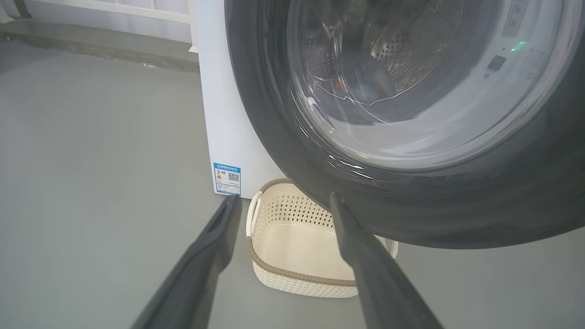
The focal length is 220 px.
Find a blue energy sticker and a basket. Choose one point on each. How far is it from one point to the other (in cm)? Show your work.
Blue energy sticker: pixel (228, 183), depth ≈ 56.9 cm
Basket: pixel (279, 254), depth ≈ 52.4 cm
Offset in the image plane ≈ 20.8 cm
Depth offset = 56.9 - 52.4 = 4.5 cm
Total distance = sqrt(offset in the image plane^2 + depth offset^2) = sqrt(20.8^2 + 4.5^2) = 21.3 cm
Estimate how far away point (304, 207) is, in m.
0.572
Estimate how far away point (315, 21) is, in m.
0.347
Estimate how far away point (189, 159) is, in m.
0.686
